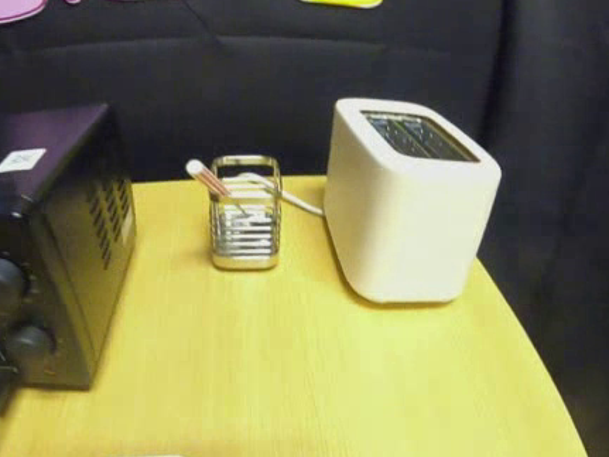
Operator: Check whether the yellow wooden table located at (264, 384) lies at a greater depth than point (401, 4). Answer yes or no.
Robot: no
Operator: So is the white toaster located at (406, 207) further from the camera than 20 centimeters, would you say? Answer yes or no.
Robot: yes
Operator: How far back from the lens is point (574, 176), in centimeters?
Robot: 78.7 centimeters
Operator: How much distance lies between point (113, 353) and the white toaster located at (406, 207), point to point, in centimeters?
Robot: 29.2 centimeters
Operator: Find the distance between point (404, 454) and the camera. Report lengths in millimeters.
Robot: 289 millimeters
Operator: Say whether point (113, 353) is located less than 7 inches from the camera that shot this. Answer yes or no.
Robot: no
